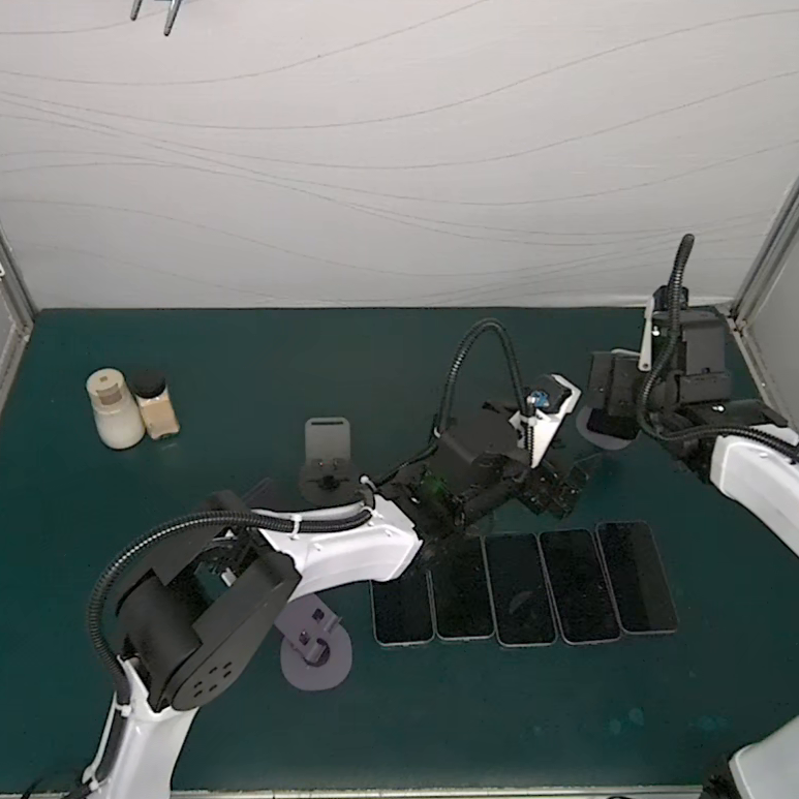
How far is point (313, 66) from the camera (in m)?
0.936
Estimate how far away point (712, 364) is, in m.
0.702
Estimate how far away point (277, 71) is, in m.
0.953
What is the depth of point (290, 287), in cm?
121.5
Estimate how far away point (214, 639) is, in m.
0.501
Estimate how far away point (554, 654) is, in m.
0.884
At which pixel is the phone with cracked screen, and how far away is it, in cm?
(574, 562), 95.3 cm
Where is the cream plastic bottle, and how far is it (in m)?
(120, 424), 1.053 m
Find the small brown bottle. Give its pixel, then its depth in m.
(153, 396), 1.016 m
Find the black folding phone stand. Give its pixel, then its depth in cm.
(454, 444), 68.5 cm
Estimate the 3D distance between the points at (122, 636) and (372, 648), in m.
0.417
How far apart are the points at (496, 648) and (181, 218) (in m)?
0.741
